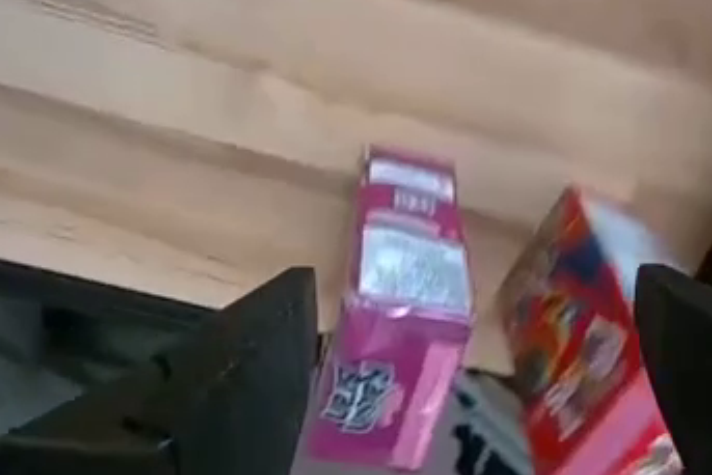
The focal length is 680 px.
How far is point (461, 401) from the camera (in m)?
0.367
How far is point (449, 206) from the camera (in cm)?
27.4
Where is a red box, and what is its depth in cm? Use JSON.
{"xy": [607, 463], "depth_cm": 22.6}
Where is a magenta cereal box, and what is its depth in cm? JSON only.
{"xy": [403, 322], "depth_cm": 20.6}
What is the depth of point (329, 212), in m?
0.326
